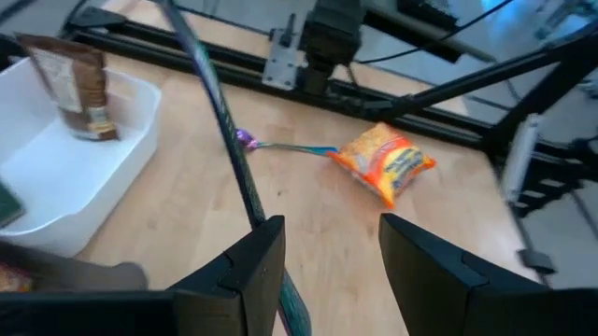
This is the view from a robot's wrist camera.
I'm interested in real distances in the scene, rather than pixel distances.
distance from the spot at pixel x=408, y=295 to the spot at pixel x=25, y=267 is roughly 307 mm
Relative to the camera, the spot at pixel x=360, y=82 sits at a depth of 588 mm.
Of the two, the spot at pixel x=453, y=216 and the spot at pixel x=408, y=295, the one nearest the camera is the spot at pixel x=408, y=295.
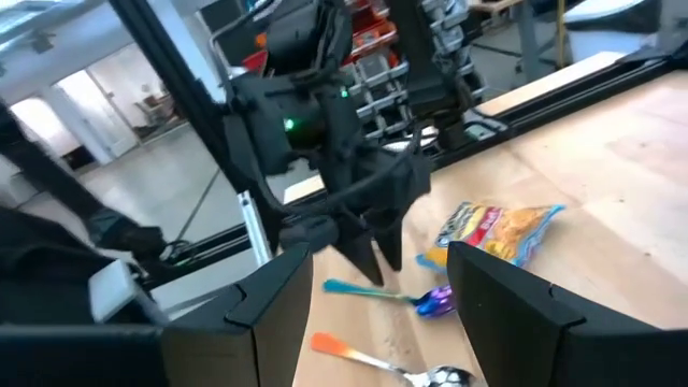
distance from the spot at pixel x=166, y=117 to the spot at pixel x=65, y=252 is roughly 4452 mm
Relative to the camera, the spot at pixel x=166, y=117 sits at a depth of 4853 mm.
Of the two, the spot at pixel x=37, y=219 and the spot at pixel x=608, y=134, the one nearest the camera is the spot at pixel x=608, y=134.
